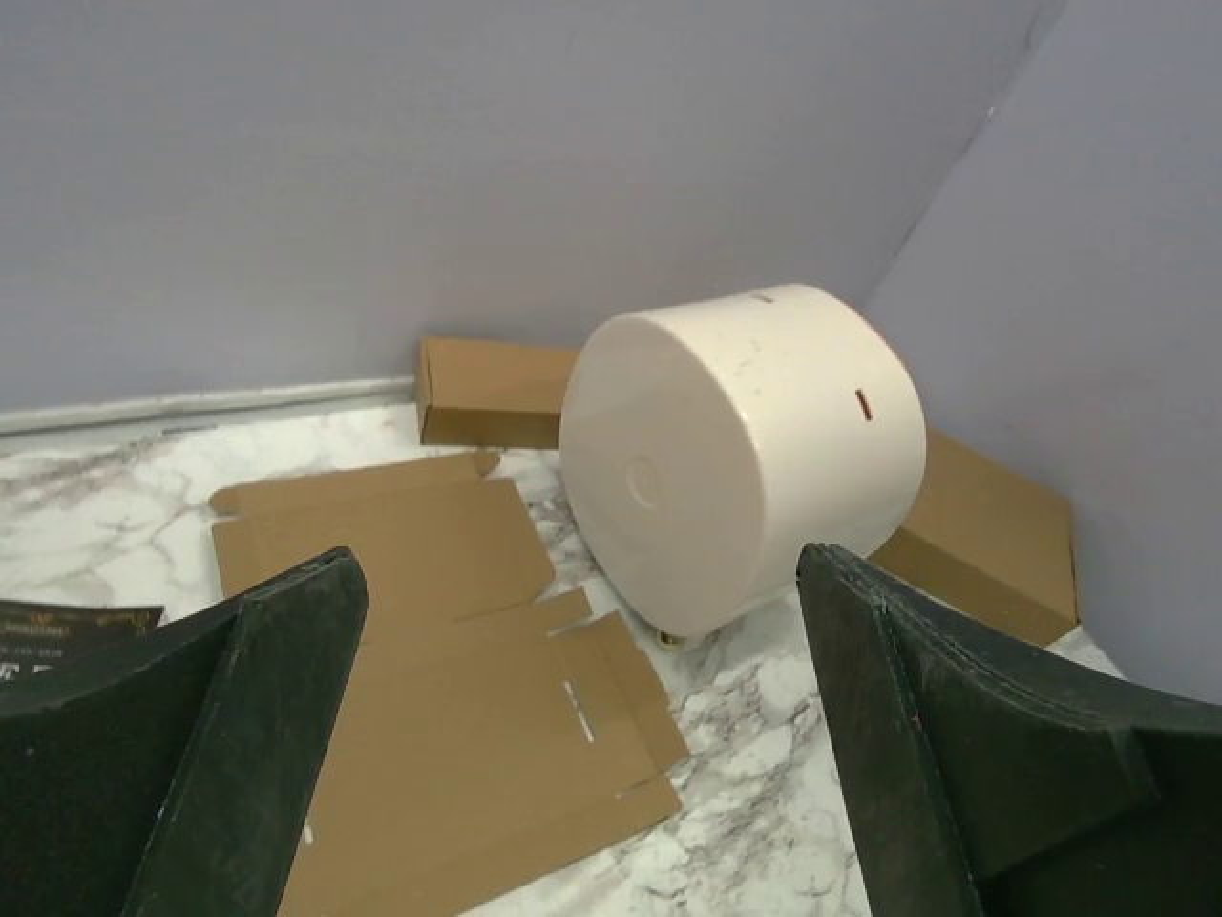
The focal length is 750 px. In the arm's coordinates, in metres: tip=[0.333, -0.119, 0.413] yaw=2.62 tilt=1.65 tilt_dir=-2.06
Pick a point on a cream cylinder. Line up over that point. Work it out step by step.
Cream cylinder: pixel (745, 428)
Going straight down, the gripper lands: below the image
Error right in the image ≈ 0.137 m
Error up in the image ≈ 0.241 m
Image right, in the arm's axes = (cos(yaw), sin(yaw)) = (cos(2.62), sin(2.62)) = (-0.867, 0.498)
Image up, in the arm's axes = (-sin(yaw), cos(yaw)) = (-0.498, -0.867)
Move = error right × image right + error up × image up = 0.137 × (-0.867, 0.498) + 0.241 × (-0.498, -0.867) = (-0.239, -0.141) m
Goal = tip + move = (0.333, -0.119) + (-0.239, -0.141) = (0.094, -0.260) m
Distance to move = √((-0.239)² + (-0.141)²) = 0.277 m
Lined up before the move (within 0.02 m)? 0.277 ≥ 0.02, so no
